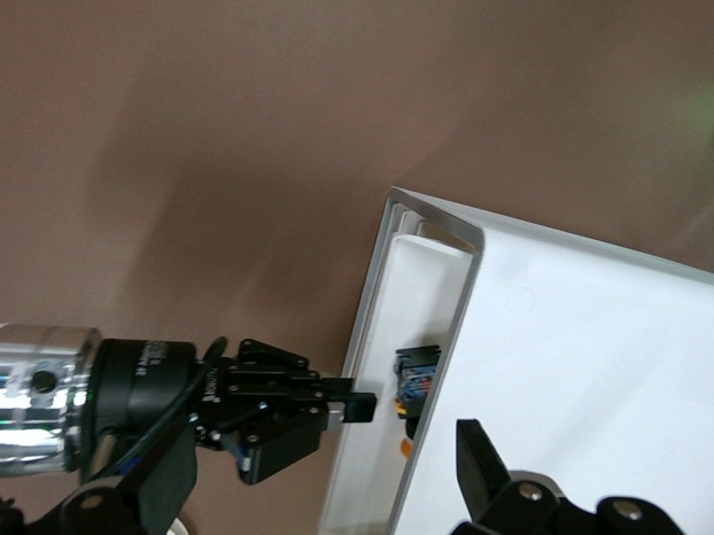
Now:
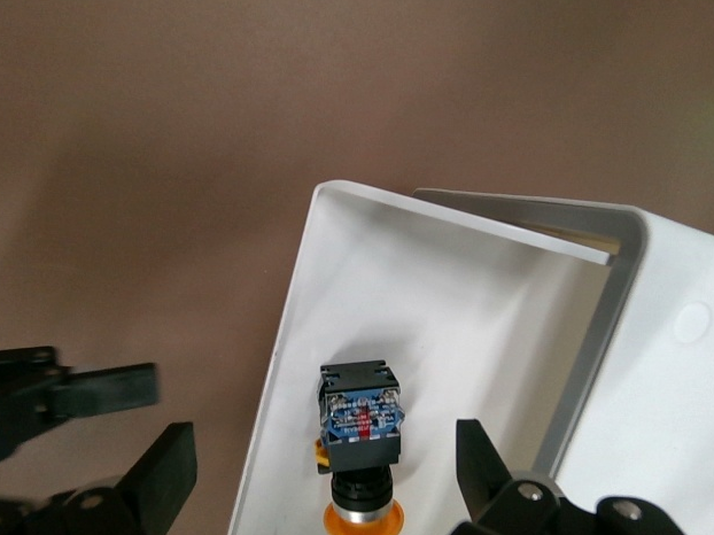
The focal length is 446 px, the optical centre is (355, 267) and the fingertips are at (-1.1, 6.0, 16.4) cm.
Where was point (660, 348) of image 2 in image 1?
[500, 318]
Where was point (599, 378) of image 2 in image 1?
[459, 339]
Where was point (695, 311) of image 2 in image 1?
[521, 293]
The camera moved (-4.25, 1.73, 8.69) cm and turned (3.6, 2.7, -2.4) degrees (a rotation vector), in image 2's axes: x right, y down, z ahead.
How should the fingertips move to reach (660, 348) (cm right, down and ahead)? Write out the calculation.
Same point in image 1: (500, 318)
Lens distortion: small
Corrected for the turn = (500, 318) rotated by (-3.6, -2.7, 2.4) degrees = (476, 351)
Shift in x = 476 - 660 = -184 px
Pixels from centre = 476 - 355 = 121 px
Depth = (focal length * move right - pixels from centre * move ahead) / shift = (446 * (-4.25) - 121 * 8.69) / (-184) = (-1895.5 - 1051.49) / (-184) = -2946.99 / (-184) = 16.0 cm
Right of the camera: about 11.1 cm
Down from the camera: about 3.0 cm
From the fingertips = (right, down, depth) - fingertips = (11.1, 3.0, 16.0) - (-1.1, 6.0, 16.4) = (12.2, -3.0, -0.4) cm
Between the fingers? no
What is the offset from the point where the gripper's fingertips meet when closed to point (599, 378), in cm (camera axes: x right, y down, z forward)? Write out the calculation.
Same point in image 1: (459, 339)
Lens distortion: small
Corrected for the turn = (459, 339) rotated by (-3.6, -2.7, 2.4) degrees = (435, 371)
Shift in x = 435 - 599 = -164 px
Pixels from centre = 435 - 355 = 80 px
Depth = (focal length * move right - pixels from centre * move ahead) / shift = (446 * (-4.25) - 80 * 8.69) / (-164) = (-1895.5 - 695.2) / (-164) = -2590.7 / (-164) = 15.8 cm
Right of the camera = (x - centre x) * depth / focal length = (599 - 355) * 15.8 / 446 = 8.6 cm
Down from the camera = (y - centre y) * depth / focal length = (378 - 267) * 15.8 / 446 = 3.9 cm
From the fingertips = (right, down, depth) - fingertips = (8.6, 3.9, 15.8) - (-1.1, 6.0, 16.4) = (9.7, -2.1, -0.6) cm
Between the fingers? no
